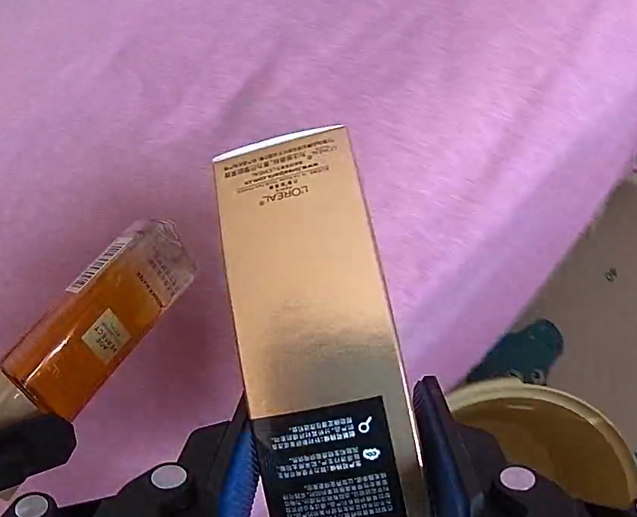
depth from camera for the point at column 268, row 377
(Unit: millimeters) The camera is 96 millimeters from the point at column 268, row 377.
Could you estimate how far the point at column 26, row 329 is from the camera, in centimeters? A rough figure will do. I'd say 25 centimeters.
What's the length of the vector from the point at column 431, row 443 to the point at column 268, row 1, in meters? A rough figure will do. They're about 0.29 meters apart.
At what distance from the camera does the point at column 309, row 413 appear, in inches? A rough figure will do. The camera is 4 inches from the point at column 309, row 413.
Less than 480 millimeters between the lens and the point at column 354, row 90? Yes
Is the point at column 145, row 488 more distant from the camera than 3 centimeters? Yes
